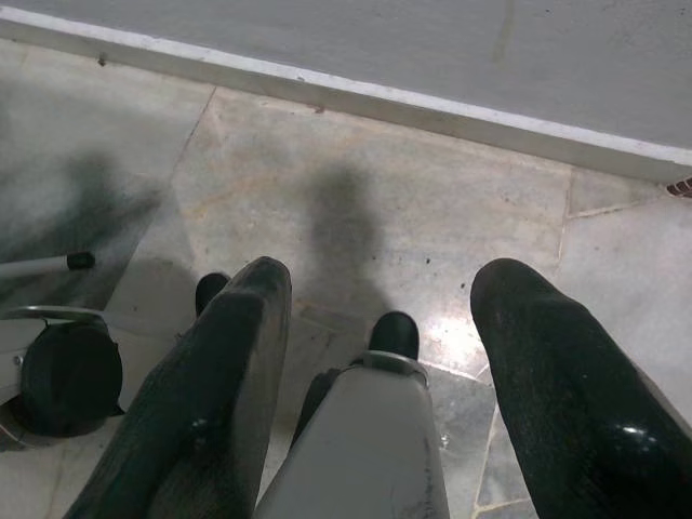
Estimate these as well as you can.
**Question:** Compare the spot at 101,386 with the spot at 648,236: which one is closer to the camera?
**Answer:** The spot at 101,386

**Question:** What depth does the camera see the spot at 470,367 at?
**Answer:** 24.3 inches

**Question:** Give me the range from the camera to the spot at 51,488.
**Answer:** 26.8 inches

